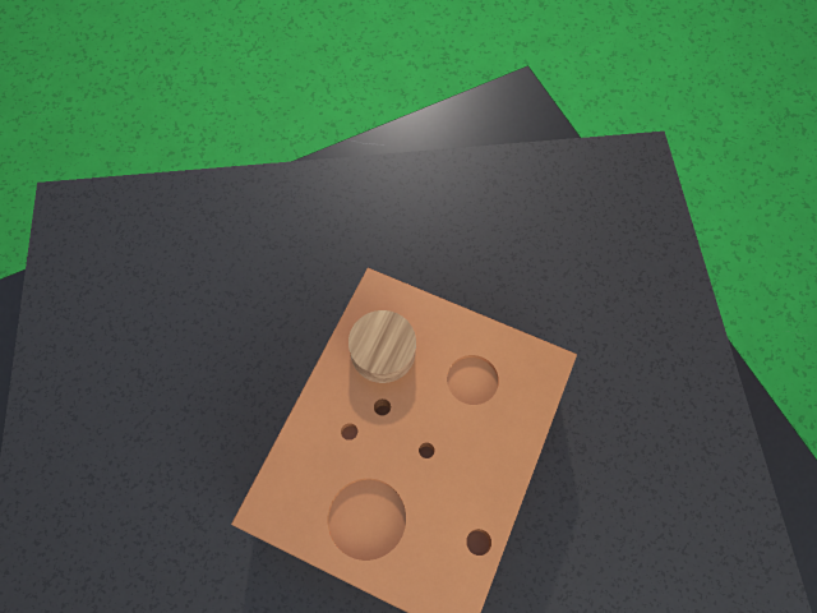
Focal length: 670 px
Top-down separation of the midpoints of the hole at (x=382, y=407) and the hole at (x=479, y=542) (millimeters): 81
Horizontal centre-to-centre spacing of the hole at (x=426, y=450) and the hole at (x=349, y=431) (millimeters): 40
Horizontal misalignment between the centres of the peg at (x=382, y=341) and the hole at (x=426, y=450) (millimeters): 57
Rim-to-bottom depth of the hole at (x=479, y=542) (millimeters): 11
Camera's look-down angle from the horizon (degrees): 67
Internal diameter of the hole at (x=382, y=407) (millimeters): 9
